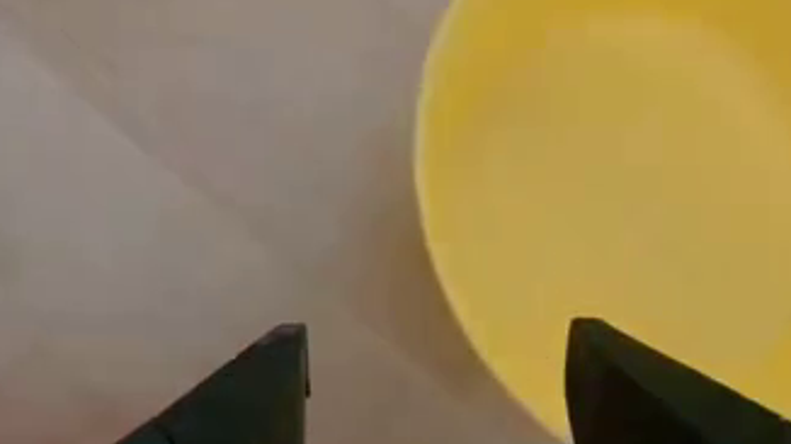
**gap between jaw tips and the plain yellow bowl at pixel [721, 154] (cm)? No need to be exact. Write numbers in words.**
twelve centimetres

